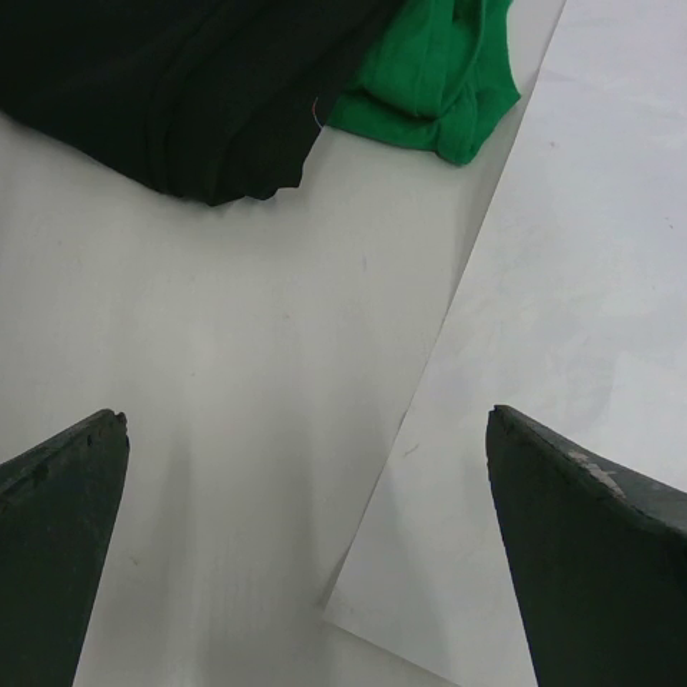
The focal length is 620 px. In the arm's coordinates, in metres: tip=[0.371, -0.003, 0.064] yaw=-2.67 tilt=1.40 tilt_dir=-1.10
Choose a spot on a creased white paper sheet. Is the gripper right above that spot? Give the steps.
Creased white paper sheet: at (680, 314)
Where the gripper would land: (304, 486)
Error right in the picture ≈ 0.139 m
Error up in the picture ≈ 0.064 m
Picture right, in the arm's axes = (cos(yaw), sin(yaw)) = (cos(-2.67), sin(-2.67)) = (-0.891, -0.454)
Picture up, in the arm's axes = (-sin(yaw), cos(yaw)) = (0.454, -0.891)
Move = error right * picture right + error up * picture up = 0.139 * (-0.891, -0.454) + 0.064 * (0.454, -0.891) = (-0.095, -0.120) m
New position = tip + move = (0.371, -0.003) + (-0.095, -0.120) = (0.276, -0.123) m
Distance to move = sqrt((-0.095)^2 + (-0.120)^2) = 0.153 m
Lined up (within 0.02 m)? 0.153 >= 0.02, so no
